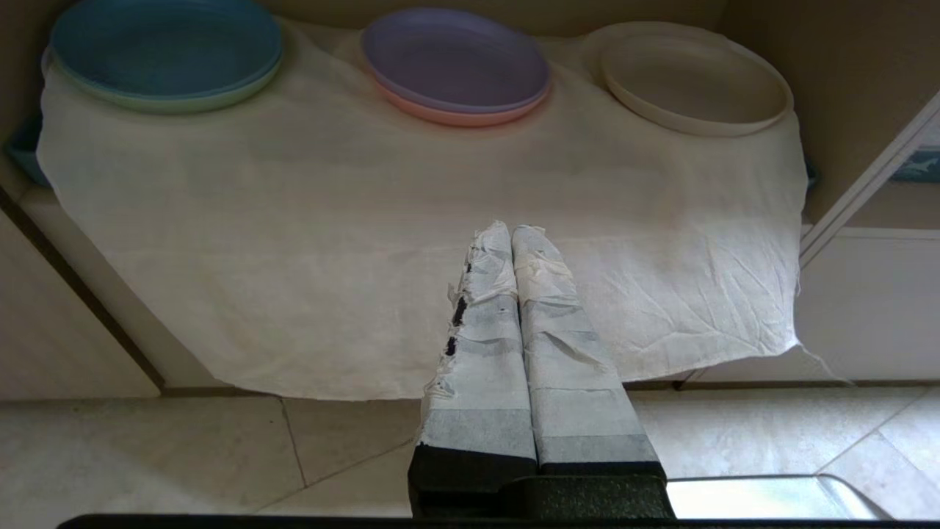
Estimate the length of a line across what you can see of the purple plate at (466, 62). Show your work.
Real span ~ 19.5 cm
Opposite edges: (362, 48), (548, 74)
Span in the image = sqrt((548 - 362)**2 + (74 - 48)**2) = 188 px
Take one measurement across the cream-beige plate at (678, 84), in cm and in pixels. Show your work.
Real span ~ 21.1 cm
Opposite edges: (605, 81), (789, 91)
Span in the image = sqrt((789 - 605)**2 + (91 - 81)**2) = 184 px
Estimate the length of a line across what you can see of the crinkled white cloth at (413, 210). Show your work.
Real span ~ 71.9 cm
Opposite edges: (65, 208), (799, 213)
Span in the image = sqrt((799 - 65)**2 + (213 - 208)**2) = 734 px
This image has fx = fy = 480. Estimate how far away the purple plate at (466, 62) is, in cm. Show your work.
Depth = focal length * real span / span in the image = 480 * 19.5 / 188 = 49.8 cm
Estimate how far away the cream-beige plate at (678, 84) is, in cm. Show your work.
Depth = focal length * real span / span in the image = 480 * 21.1 / 184 = 55.0 cm
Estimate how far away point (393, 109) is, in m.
0.456
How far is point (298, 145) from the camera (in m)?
0.440
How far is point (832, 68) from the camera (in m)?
0.507
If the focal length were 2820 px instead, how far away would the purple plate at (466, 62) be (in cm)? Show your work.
Depth = focal length * real span / span in the image = 2820 * 19.5 / 188 = 292.5 cm
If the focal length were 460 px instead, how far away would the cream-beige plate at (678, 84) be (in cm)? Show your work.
Depth = focal length * real span / span in the image = 460 * 21.1 / 184 = 52.8 cm
